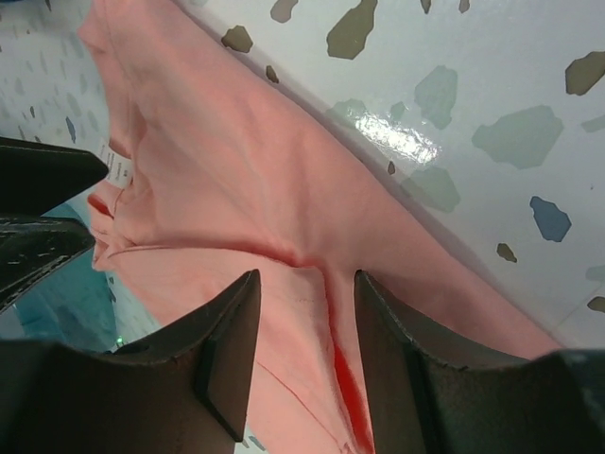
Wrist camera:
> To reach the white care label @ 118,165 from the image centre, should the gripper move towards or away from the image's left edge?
towards
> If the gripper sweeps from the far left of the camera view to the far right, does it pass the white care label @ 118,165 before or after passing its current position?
before
